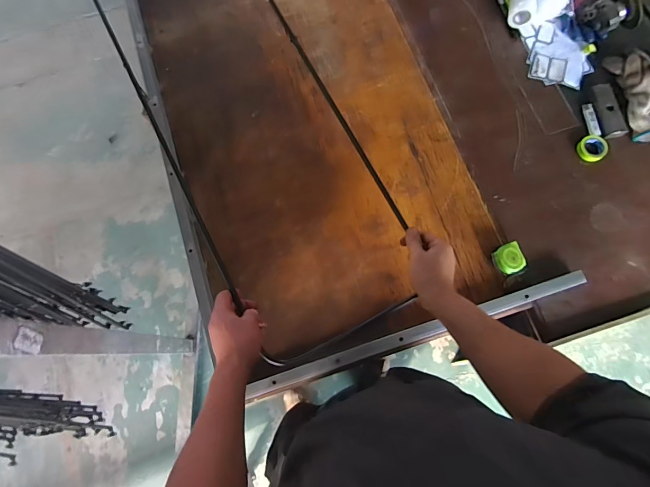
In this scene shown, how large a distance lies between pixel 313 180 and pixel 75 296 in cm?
84.0

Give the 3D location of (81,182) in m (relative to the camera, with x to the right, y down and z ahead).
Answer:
(-1.162, -0.289, 1.722)

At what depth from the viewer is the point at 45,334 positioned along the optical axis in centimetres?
62.1

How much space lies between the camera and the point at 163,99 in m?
0.880

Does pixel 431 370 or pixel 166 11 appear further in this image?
pixel 431 370

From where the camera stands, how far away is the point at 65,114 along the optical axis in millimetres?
1669

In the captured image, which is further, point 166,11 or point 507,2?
point 166,11

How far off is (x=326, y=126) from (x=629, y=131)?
665mm

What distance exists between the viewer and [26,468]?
138.2 centimetres

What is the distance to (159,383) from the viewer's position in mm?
1450

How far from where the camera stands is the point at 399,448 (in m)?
0.325

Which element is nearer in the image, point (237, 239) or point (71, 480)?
point (237, 239)

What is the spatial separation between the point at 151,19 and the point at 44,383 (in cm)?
140.1

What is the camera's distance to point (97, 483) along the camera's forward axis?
54.67 inches

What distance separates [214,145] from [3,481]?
156.7cm

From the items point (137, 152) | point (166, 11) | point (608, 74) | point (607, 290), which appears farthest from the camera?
point (137, 152)

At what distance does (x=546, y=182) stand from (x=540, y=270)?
208 mm

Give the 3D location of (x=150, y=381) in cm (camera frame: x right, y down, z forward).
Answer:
(-70.2, 55.5, 144.9)

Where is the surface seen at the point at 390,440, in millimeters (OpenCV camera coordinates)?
(61, 184, 337)

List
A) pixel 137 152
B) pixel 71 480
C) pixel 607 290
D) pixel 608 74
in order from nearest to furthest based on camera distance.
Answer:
pixel 607 290, pixel 608 74, pixel 71 480, pixel 137 152

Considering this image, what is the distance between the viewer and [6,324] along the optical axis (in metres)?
0.530

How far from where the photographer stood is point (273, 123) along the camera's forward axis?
866mm

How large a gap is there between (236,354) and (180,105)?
658mm
